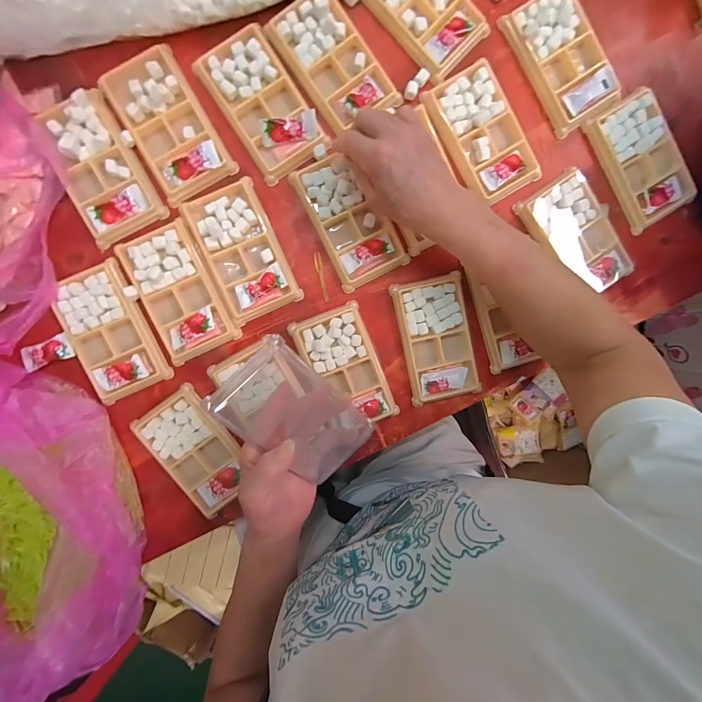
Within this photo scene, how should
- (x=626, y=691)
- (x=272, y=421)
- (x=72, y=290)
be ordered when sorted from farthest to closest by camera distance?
(x=72, y=290)
(x=272, y=421)
(x=626, y=691)

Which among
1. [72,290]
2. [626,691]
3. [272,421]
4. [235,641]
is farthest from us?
[72,290]

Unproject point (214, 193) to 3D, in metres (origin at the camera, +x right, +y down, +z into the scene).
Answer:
(-0.145, -0.168, 0.356)

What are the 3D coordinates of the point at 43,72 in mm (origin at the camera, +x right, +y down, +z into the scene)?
(-310, -281, 336)

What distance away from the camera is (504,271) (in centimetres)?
29.6

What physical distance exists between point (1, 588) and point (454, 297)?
0.584m

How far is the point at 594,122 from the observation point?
36.3 centimetres

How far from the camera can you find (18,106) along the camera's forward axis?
33.4cm

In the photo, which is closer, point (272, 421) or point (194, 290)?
point (272, 421)

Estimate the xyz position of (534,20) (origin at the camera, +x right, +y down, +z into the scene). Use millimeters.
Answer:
(189, -341, 344)

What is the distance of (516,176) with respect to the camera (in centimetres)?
36.5

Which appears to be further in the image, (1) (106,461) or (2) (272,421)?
(1) (106,461)

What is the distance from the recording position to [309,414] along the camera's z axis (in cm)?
29.9

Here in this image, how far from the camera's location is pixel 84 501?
1.119 ft

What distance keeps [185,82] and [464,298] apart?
0.369 meters

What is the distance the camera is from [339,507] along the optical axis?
447 mm

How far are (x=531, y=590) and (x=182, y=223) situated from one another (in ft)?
1.392

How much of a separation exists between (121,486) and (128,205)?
29.9 centimetres

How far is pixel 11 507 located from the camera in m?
0.347

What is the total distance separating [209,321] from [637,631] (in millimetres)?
381

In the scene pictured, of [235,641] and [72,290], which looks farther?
[72,290]

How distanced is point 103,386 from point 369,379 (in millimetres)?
288

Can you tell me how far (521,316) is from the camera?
320 mm
